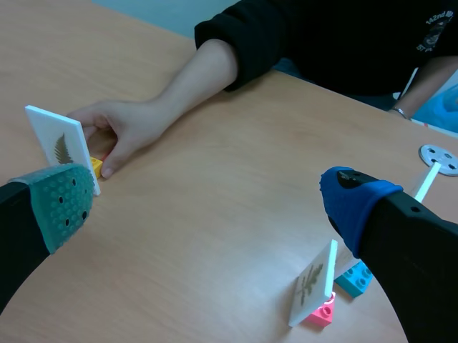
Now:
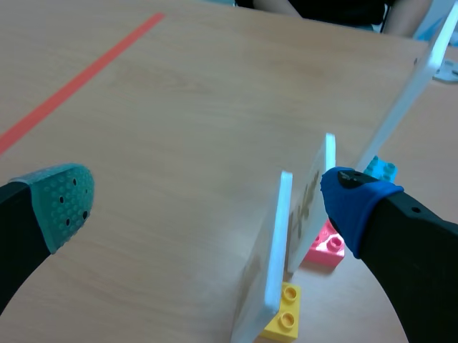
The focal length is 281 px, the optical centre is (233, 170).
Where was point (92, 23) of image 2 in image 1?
[156, 70]
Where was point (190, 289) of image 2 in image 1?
[218, 326]
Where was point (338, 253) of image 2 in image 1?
[329, 319]
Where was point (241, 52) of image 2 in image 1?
[277, 119]
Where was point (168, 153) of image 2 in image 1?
[210, 209]
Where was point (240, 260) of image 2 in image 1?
[256, 309]
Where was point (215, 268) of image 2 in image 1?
[237, 312]
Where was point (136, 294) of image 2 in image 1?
[179, 323]
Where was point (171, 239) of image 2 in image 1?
[207, 284]
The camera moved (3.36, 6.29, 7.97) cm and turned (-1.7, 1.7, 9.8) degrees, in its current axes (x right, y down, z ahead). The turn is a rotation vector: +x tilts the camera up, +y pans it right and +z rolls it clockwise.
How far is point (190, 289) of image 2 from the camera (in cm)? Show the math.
Match in image 1: (218, 326)
Lens distortion: small
Without the rotation = (218, 326) rotated by (1.7, -1.7, -9.8) degrees = (236, 316)
Disparity in x = 236 - 190 = 46 px
Pixels from centre = 236 - 233 = 3 px
Depth = (focal length * move right - pixels from centre * move ahead) / disparity = (281 * 3.36 - 3 * 7.97) / 46 = (944.16 - 23.91) / 46 = 920.25 / 46 = 20.0 cm
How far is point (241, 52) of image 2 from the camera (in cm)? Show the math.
Match in image 1: (277, 119)
Lens distortion: small
Without the rotation = (277, 119) rotated by (1.7, -1.7, -9.8) degrees = (259, 105)
Disparity in y = 105 - 52 = 53 px
Pixels from centre = 105 - 170 = -65 px
Depth = (focal length * move down - pixels from centre * move ahead) / disparity = (281 * 6.29 - (-65) * 7.97) / 53 = (1767.49 - (-518.05)) / 53 = 2285.54 / 53 = 43.1 cm
